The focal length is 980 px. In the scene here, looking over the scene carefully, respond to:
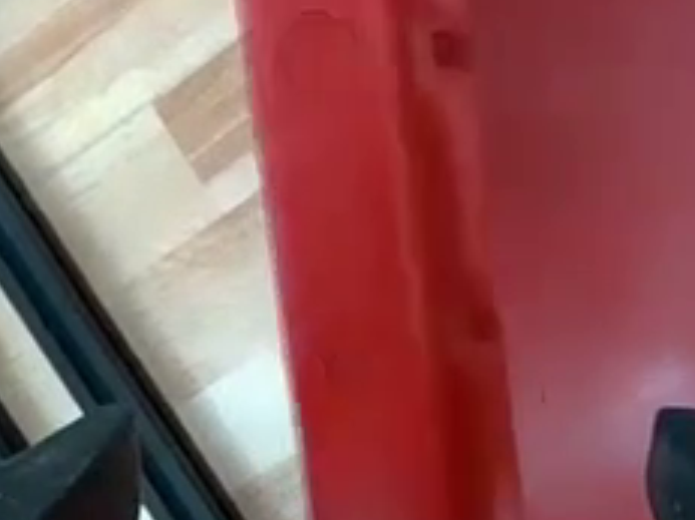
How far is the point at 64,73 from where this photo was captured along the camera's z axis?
0.34 metres

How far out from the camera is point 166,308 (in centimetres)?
34.6

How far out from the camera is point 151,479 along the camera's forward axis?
33.6cm

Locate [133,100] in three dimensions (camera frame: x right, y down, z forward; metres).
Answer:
(-0.075, -0.056, 0.340)

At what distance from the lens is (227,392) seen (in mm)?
346

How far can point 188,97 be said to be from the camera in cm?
33.6

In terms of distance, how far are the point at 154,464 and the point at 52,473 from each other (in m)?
0.26

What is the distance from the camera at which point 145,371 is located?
1.144ft

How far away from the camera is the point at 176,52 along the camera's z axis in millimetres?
336

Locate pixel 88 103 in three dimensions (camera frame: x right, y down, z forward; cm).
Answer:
(-9.2, -5.5, 34.2)

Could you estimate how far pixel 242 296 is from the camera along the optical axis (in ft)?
1.12

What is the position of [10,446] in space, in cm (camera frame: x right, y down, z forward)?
(-12.4, 6.8, 35.1)

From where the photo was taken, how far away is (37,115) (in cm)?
34.5
